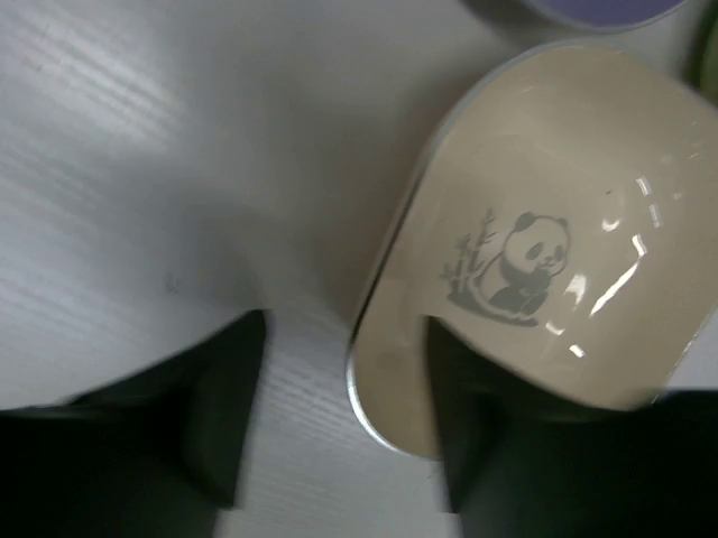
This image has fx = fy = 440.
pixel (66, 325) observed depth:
137 millimeters
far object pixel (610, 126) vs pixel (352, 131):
pixel (610, 126)
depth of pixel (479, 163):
157 millimeters
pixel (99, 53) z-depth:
114 millimeters
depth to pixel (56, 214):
125 millimeters
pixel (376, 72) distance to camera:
135 millimeters
